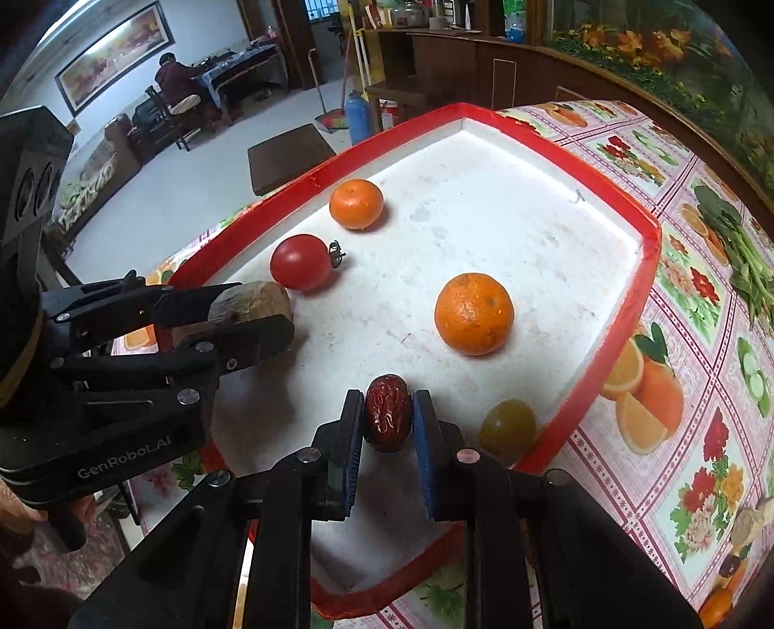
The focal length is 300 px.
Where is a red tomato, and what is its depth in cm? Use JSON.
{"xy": [301, 262], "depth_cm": 14.6}
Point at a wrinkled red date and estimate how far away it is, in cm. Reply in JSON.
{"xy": [388, 417], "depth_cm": 11.0}
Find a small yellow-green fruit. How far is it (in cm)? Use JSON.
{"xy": [508, 426], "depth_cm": 10.7}
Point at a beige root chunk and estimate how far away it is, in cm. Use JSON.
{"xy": [249, 303], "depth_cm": 12.6}
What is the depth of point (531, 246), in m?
0.166
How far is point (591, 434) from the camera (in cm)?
11.5
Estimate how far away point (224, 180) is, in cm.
174.9
